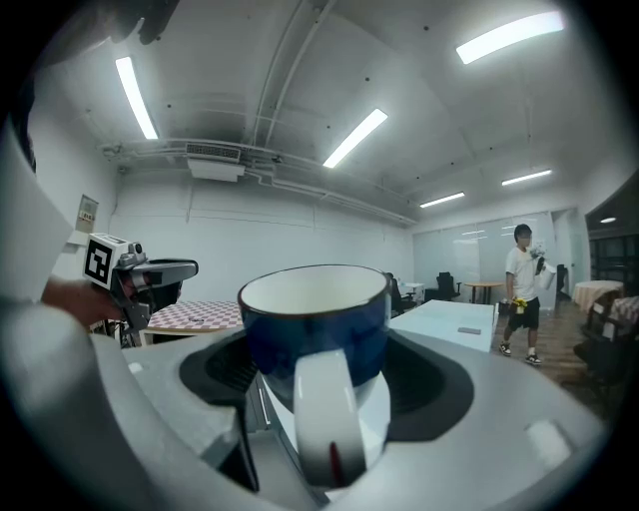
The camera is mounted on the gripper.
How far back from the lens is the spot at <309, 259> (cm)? 346.9
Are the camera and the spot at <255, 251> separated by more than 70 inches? Yes
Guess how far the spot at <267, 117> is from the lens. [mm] 1858
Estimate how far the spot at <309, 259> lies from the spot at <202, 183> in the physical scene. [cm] 287.8
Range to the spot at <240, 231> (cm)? 281.3
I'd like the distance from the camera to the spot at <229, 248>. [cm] 269.7
